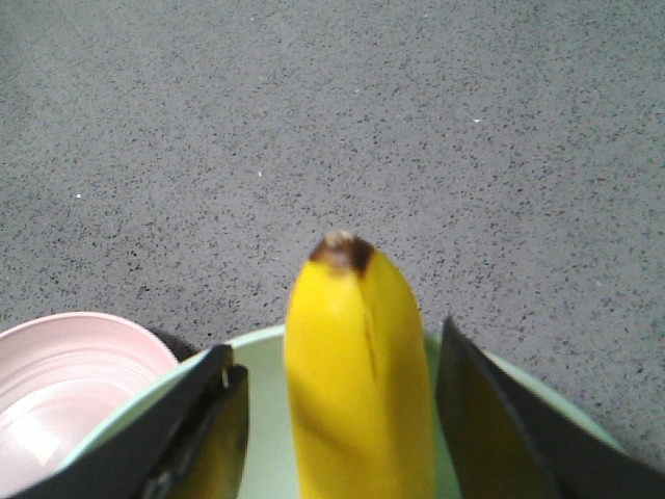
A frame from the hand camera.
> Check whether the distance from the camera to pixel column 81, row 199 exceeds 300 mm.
yes
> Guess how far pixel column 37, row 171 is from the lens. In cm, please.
42.3 cm
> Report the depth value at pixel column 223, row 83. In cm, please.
43.2 cm
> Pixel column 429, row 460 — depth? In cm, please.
12.6 cm
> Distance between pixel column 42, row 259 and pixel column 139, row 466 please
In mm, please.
341 mm
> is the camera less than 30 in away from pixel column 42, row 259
yes
